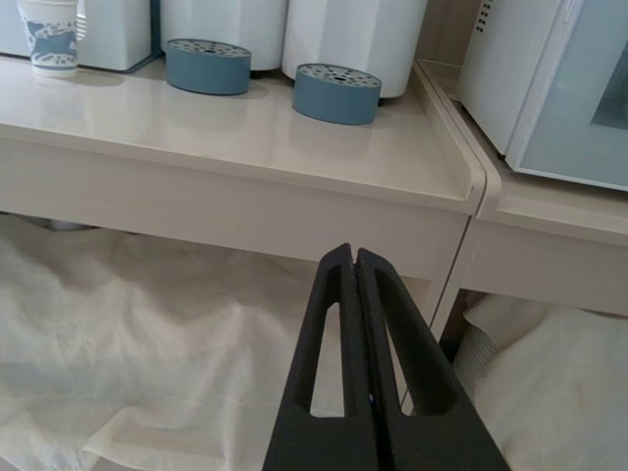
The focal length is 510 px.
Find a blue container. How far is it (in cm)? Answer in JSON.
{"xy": [208, 64], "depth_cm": 67.3}
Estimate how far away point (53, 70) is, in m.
0.650
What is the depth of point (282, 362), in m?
0.759
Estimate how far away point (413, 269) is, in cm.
57.3
